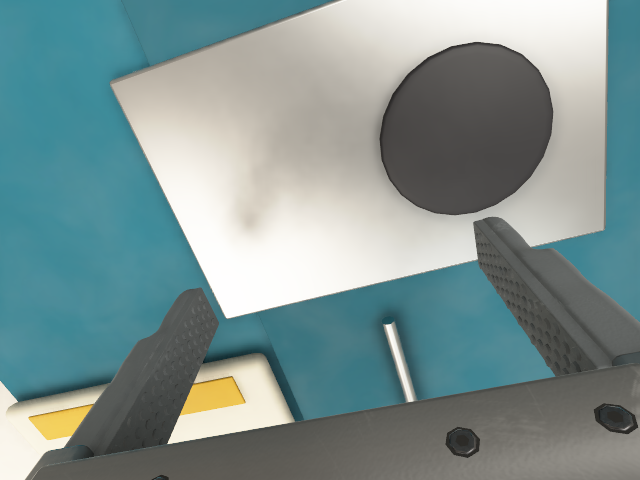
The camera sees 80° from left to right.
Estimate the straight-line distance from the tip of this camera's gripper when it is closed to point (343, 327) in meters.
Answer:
0.069

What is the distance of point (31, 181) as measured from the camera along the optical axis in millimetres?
185

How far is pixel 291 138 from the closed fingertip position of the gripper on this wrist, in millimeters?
64

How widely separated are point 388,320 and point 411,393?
52 millimetres

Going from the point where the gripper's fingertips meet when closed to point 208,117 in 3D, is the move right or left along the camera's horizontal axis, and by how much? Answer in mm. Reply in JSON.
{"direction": "left", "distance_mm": 55}

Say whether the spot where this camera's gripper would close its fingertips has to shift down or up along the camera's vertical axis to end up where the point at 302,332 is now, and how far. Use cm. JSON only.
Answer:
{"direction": "down", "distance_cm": 3.8}

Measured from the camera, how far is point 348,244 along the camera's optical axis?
0.621ft

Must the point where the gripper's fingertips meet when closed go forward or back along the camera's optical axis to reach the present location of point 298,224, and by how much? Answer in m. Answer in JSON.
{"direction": "forward", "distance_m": 0.032}

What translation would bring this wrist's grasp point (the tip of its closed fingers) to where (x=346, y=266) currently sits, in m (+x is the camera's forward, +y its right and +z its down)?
(0.041, 0.007, -0.001)

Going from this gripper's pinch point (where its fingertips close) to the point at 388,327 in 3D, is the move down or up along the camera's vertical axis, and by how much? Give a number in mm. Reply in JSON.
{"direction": "down", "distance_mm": 32}

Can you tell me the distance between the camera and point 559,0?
14.3 centimetres

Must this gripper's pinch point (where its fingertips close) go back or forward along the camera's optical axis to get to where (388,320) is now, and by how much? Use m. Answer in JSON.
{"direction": "forward", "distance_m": 0.048}

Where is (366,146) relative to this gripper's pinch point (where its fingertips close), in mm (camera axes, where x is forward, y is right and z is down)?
(15, 14, -56)

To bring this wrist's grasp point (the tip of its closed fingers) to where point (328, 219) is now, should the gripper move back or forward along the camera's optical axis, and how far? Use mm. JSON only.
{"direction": "forward", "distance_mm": 30}

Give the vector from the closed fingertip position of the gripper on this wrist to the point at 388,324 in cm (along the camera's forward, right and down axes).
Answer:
(4.6, 3.0, 3.0)

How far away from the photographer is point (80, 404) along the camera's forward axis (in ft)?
0.768

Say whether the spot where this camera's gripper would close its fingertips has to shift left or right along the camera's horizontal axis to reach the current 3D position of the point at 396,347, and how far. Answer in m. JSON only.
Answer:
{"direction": "right", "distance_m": 0.035}

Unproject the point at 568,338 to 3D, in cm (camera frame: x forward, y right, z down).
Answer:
(8.4, 5.5, 2.2)
